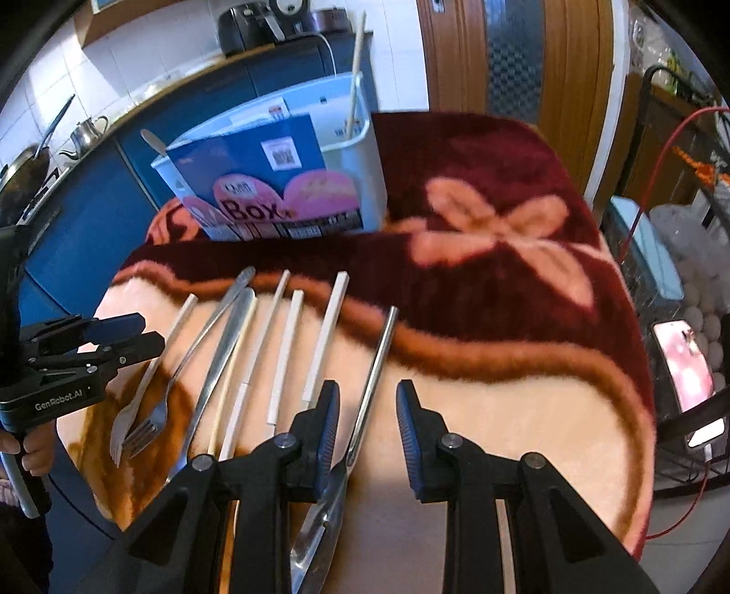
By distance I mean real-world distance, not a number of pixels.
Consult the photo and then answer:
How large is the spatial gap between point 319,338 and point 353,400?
0.141 feet

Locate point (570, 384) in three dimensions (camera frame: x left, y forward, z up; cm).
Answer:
(-11.5, 12.3, -3.8)

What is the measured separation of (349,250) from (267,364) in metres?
0.10

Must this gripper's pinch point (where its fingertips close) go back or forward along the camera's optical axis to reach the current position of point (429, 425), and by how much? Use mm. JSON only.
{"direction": "back", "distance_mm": 38}

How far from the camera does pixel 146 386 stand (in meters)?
0.17

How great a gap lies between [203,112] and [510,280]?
866 millimetres

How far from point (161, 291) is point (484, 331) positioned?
0.28m

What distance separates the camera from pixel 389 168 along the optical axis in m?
0.27

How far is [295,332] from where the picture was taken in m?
0.17

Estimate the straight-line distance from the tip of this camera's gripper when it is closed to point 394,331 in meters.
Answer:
0.04

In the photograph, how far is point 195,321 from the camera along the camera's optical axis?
0.632 feet

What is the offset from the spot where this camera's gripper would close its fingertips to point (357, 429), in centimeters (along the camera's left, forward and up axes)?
(0.6, 0.4, -2.0)

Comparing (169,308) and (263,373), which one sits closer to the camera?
(263,373)

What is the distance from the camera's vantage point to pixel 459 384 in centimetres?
13.9

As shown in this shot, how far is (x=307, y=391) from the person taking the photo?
0.14m

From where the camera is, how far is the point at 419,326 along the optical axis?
161 millimetres

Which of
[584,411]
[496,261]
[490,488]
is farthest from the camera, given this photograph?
[496,261]

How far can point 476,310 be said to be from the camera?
0.523ft

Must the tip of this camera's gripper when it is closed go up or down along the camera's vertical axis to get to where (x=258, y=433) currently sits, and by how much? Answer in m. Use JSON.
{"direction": "down", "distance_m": 0.029}

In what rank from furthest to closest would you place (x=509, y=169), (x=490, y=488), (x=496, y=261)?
(x=509, y=169), (x=496, y=261), (x=490, y=488)

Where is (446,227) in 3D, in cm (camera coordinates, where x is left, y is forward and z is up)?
(-7.0, 22.8, 7.7)

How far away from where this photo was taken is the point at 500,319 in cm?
15.3

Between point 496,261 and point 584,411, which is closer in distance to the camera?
point 584,411

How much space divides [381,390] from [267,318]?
9.0 cm

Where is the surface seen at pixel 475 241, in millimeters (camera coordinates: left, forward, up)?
(-80, 188, 55)

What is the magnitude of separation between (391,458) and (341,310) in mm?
93

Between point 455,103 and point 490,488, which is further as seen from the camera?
point 455,103
